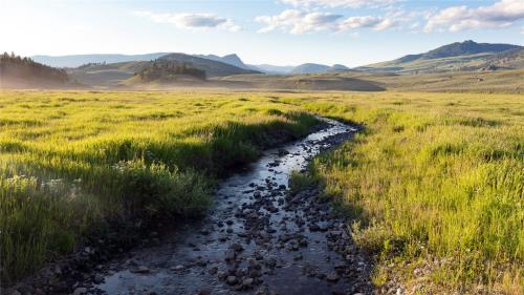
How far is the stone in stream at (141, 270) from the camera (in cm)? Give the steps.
Endpoints: (134, 270), (150, 270)
Real size ≈ 33.4 cm
Size in pixels = 150 - 134 = 16 px
Focal length ≈ 390 px
Depth = focal length * real size / size in pixels = 390 * 33.4 / 16 = 814.1 cm
